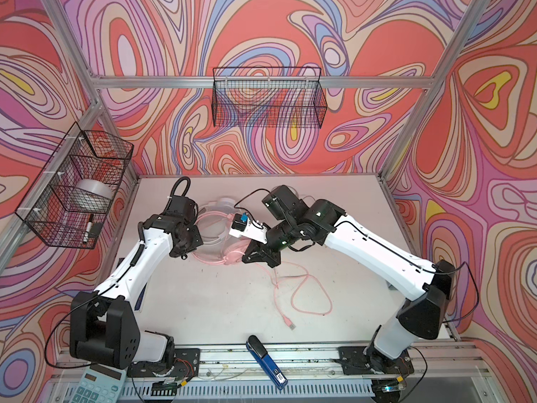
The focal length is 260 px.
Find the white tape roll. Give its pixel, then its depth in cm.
(87, 194), 70.9 cm
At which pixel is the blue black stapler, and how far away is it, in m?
(275, 372), 0.694 m
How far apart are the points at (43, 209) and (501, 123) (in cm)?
122.3
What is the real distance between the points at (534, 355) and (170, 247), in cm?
88.6
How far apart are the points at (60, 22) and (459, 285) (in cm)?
146.5
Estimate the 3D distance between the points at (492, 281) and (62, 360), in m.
1.230
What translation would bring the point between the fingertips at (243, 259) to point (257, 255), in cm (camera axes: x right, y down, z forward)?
3.6, -1.4, -1.1
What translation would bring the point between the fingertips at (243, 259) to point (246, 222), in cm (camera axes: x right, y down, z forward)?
0.9, -10.6, -8.8
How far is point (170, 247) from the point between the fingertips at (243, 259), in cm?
19.9
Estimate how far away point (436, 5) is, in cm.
78.7
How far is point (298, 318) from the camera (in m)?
0.831
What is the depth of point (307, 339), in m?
0.801
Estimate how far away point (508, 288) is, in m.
0.674
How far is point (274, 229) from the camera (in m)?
0.615
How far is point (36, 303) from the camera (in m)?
0.683
